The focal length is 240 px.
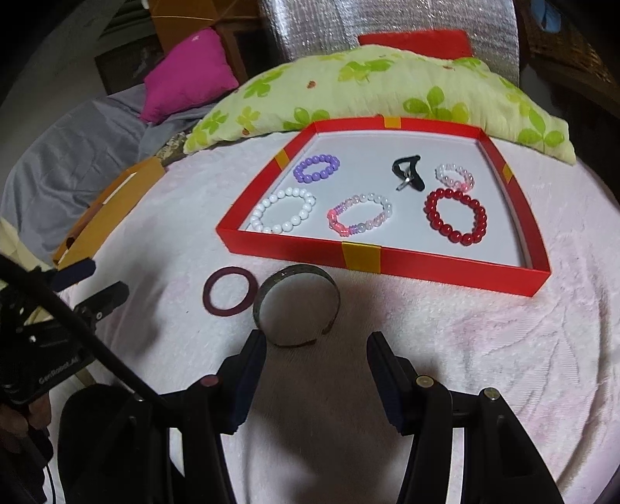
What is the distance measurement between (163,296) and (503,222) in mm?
330

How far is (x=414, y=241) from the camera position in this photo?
0.170 m

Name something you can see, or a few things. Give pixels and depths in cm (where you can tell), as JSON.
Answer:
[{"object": "red tray", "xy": [387, 267], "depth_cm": 15.3}, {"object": "dark red bangle", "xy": [230, 291]}, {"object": "black clip", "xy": [407, 170]}, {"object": "metal cuff bracelet", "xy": [297, 302]}]

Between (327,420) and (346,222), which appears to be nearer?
(327,420)

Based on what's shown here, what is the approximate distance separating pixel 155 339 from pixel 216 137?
46.5 cm

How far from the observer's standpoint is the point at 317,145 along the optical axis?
0.308m

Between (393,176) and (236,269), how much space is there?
0.589 ft

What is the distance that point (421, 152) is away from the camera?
9.68 inches

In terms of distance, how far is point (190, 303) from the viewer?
18.8cm

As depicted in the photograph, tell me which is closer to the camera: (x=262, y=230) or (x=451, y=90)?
(x=262, y=230)

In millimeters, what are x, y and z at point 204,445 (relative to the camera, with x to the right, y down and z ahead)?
(-30, 47, 47)

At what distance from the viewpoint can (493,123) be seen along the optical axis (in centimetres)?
25.3

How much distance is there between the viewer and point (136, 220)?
344 millimetres

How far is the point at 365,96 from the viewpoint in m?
0.312

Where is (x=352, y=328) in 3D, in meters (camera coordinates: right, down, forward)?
(0.024, 0.035, 0.144)

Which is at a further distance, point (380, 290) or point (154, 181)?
point (154, 181)

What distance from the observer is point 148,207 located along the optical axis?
0.362 m

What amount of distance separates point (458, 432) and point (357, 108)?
0.437 meters
